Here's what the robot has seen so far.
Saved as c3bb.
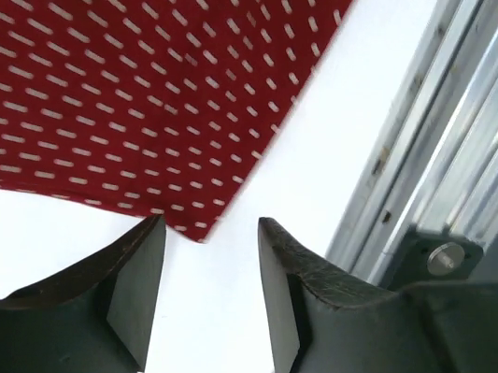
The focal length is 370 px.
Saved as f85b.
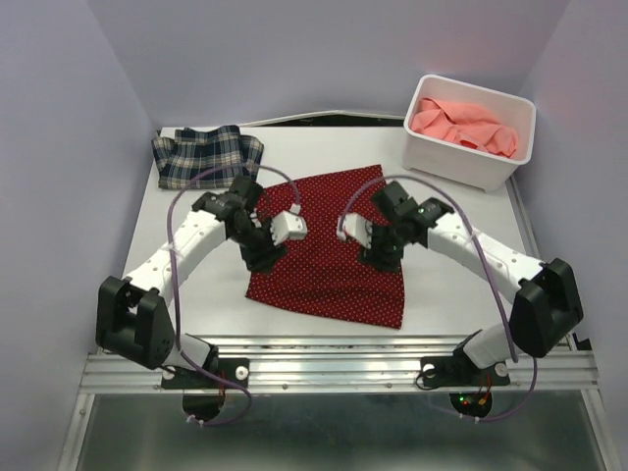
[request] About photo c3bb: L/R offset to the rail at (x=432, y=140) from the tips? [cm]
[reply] Estimate: 14.6 cm to the right.
